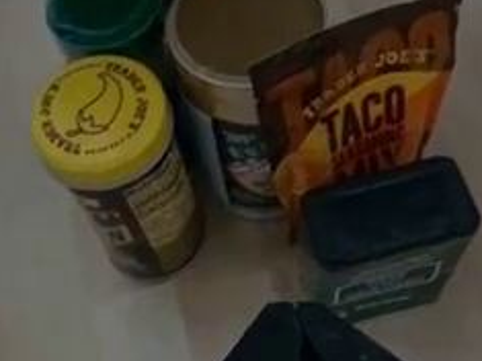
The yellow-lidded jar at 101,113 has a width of 39 millimetres.
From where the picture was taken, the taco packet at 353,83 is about 238 millimetres away.
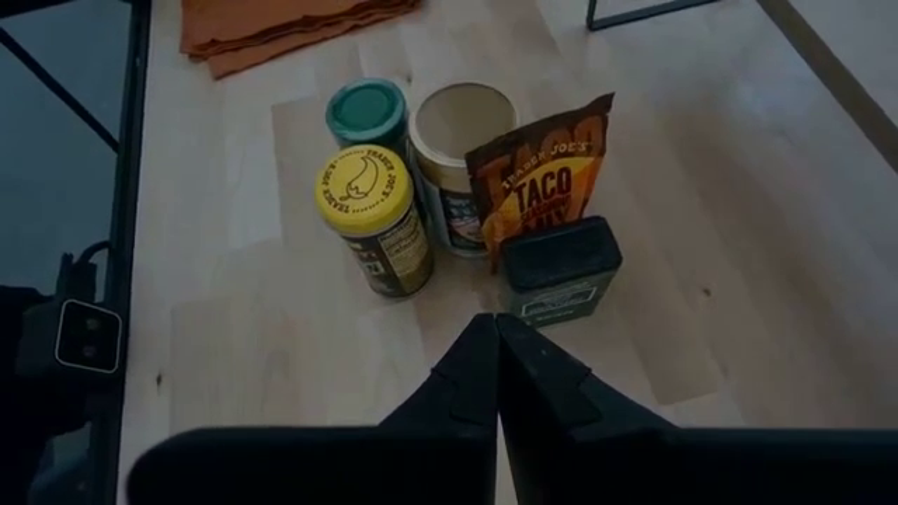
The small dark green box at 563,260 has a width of 60 millimetres.
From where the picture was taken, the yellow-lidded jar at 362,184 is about 227 millimetres away.
